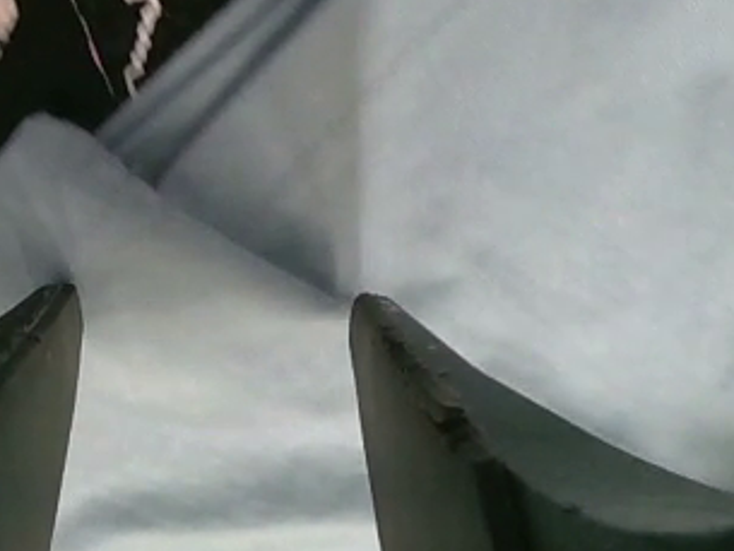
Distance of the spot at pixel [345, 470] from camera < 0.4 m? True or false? True
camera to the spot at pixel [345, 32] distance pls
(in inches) 5.3 in
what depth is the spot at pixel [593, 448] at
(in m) 0.093 m
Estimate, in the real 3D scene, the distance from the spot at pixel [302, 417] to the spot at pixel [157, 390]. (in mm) 30 mm
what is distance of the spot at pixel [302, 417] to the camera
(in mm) 188 mm
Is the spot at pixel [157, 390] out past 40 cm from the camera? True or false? False
